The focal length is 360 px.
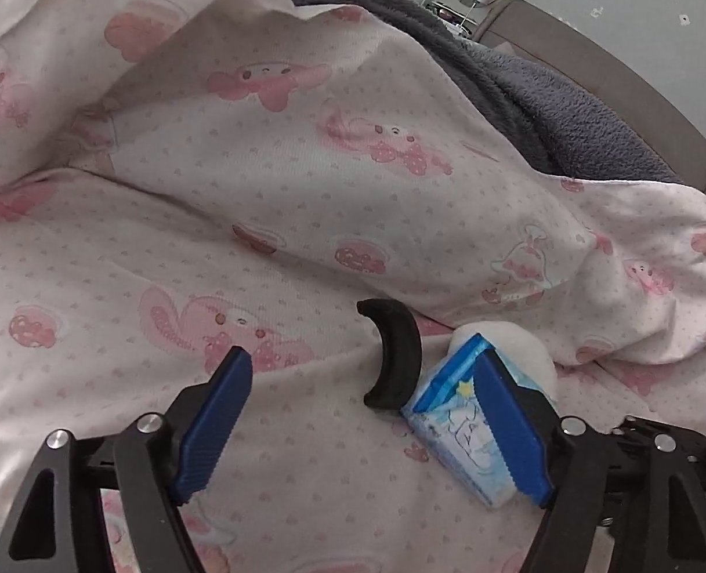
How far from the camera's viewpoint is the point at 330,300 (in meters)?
0.198

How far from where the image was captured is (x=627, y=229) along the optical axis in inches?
9.98

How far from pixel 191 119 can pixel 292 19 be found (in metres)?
0.074

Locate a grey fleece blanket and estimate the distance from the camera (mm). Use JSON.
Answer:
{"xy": [556, 107], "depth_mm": 273}

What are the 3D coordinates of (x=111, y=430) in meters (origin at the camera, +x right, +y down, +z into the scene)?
(-0.085, 0.052, 0.097)

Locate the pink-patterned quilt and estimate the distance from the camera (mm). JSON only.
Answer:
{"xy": [225, 234], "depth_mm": 190}

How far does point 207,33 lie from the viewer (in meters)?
0.126

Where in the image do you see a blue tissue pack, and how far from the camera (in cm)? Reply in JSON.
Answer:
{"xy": [458, 425], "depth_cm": 14.9}

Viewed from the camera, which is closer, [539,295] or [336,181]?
[336,181]

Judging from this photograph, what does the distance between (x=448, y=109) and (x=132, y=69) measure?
0.206 metres

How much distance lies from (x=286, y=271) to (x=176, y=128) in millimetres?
99

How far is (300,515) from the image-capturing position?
109mm

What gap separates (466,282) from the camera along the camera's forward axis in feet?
0.677

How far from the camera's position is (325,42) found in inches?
6.53

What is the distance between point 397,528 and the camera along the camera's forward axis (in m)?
0.118

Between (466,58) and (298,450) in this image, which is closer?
(298,450)

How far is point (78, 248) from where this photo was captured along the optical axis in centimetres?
13.8

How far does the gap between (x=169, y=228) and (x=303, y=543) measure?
0.163 m

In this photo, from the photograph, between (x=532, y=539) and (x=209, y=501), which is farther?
(x=532, y=539)

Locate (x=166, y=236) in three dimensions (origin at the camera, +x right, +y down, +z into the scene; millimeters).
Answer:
(-99, -25, 169)
